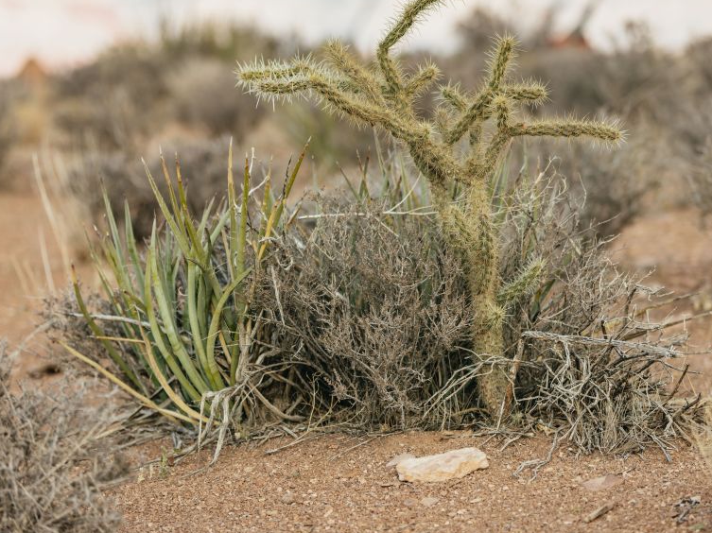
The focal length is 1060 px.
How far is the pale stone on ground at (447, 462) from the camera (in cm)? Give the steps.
Edge pixels: (397, 475), (487, 459)
Actual size ≈ 33.5 cm
Size in pixels = √((487 − 397)² + (475 − 459)²) = 91 px
Depth = focal length × actual size / size in pixels = 1060 × 33.5 / 91 = 390.2 cm
